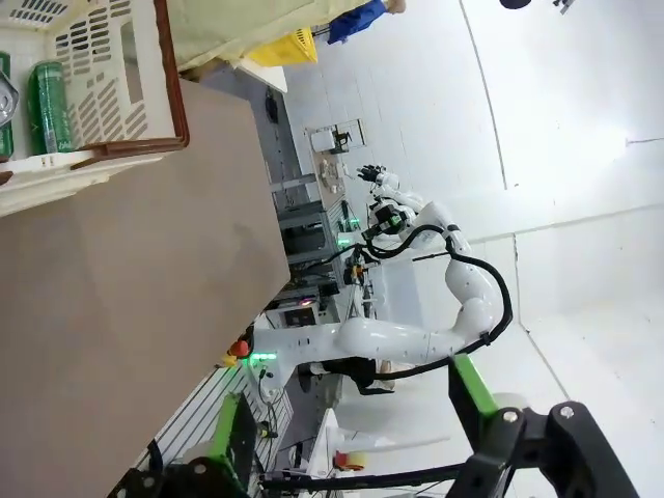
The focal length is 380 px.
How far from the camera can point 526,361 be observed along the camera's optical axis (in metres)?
3.655

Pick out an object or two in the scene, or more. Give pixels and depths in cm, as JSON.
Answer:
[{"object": "basket", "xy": [99, 73], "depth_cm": 34.6}, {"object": "green drink can", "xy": [51, 104], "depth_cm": 32.6}]

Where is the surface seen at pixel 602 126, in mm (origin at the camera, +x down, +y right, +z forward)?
(-1558, 3232, 3498)

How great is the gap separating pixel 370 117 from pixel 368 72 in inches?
21.66

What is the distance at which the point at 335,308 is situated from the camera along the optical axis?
9.673 feet

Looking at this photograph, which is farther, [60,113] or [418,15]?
[418,15]

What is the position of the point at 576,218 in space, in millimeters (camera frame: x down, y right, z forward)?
(-455, 2950, 3883)

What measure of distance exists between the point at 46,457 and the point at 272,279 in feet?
2.666

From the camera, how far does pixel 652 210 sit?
3569 millimetres

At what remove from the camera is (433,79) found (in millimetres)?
3856

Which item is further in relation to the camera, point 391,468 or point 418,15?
point 418,15

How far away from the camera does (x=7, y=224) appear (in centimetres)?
30.4

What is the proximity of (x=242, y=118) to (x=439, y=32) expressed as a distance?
3.736 metres

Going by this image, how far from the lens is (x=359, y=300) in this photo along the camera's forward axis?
276.3 cm

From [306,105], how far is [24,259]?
4330mm

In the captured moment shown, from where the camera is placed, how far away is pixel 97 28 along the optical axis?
1.081ft

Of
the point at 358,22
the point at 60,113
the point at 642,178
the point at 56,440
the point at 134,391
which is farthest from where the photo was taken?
the point at 642,178

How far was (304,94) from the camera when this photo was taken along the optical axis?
422.2cm
